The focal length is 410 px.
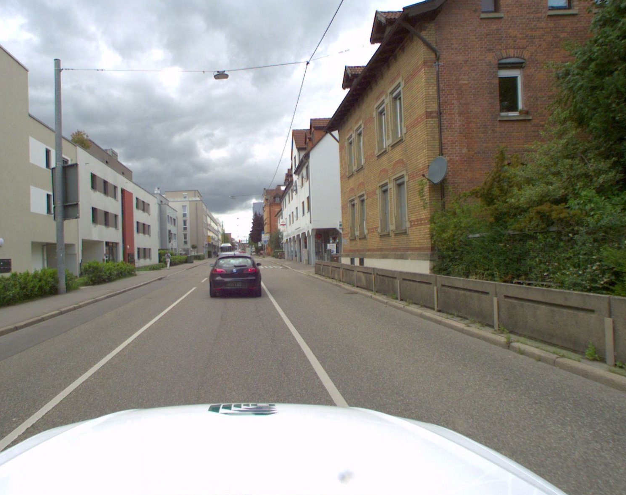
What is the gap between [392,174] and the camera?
660 inches

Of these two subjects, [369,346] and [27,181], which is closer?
[369,346]

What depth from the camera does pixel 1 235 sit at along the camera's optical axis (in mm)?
17976

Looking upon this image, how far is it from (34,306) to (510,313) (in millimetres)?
11826

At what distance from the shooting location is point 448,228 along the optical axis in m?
12.8

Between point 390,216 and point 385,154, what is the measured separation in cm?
255

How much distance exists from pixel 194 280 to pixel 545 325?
1808cm

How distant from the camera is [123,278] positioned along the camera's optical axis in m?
22.6

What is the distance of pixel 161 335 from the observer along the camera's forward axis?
23.7 feet

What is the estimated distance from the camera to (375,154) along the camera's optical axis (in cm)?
1868

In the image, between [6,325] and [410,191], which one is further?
[410,191]

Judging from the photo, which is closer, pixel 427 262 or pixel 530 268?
pixel 530 268

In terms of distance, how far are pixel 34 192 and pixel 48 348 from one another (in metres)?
19.8

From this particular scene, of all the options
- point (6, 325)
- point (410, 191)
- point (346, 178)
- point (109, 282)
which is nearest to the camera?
point (6, 325)

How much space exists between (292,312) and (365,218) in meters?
11.0

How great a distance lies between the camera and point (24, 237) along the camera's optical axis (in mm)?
20077

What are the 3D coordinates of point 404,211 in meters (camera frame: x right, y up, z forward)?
(3.25, 1.34, 16.36)

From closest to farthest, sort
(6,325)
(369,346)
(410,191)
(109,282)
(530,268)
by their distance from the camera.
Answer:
(369,346), (6,325), (530,268), (410,191), (109,282)

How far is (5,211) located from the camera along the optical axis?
1833cm

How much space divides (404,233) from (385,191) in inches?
124

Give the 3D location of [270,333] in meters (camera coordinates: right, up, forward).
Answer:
(-0.82, -1.55, 7.44)

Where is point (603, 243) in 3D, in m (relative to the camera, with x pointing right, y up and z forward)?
(4.65, 0.06, 7.79)

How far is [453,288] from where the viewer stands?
9062 millimetres
